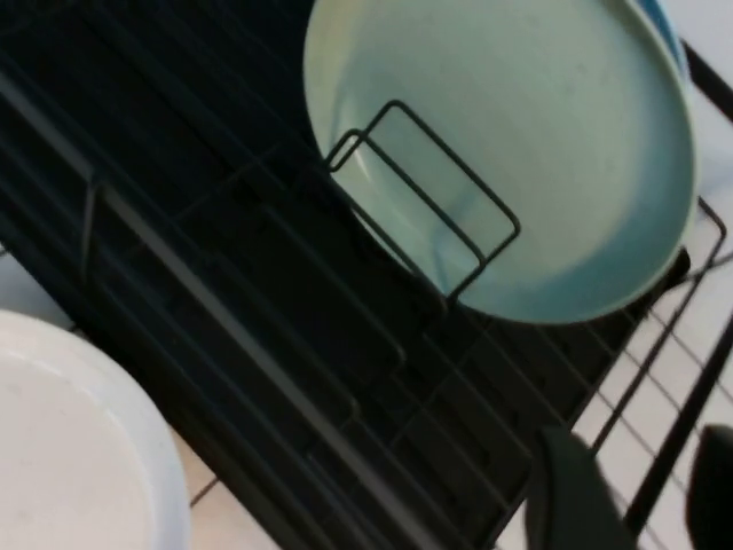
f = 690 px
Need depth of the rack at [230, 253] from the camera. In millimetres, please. Estimated at 362 mm.
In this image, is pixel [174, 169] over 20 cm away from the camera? Yes.
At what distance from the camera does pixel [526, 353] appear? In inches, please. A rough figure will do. 16 in or so.
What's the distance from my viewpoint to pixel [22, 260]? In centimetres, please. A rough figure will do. Somewhere near 32 cm.
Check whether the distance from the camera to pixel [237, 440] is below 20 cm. No.
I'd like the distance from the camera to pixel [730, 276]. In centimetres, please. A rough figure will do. Roughly 49 cm.
